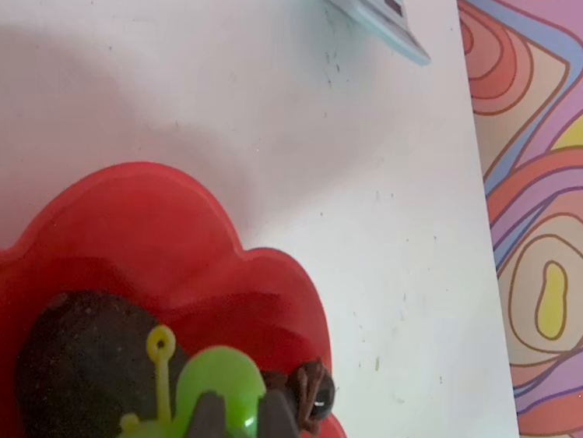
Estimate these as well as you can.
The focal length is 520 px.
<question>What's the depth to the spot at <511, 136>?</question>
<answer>0.655 m.</answer>
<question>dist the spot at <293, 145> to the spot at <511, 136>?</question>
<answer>0.436 m.</answer>
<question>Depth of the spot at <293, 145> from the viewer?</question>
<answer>0.309 m.</answer>
